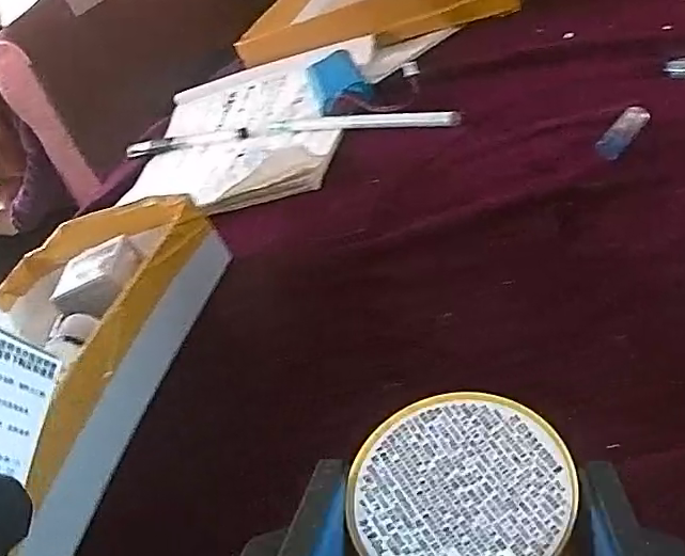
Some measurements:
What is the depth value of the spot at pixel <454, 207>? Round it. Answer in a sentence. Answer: The spot at pixel <454, 207> lies at roughly 11 in from the camera.
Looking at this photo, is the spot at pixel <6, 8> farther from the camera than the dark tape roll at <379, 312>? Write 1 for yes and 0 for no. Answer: I can't tell, because I don't see any dark tape roll.
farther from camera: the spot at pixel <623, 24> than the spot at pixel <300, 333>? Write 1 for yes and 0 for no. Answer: 1
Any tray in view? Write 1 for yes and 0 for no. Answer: 1
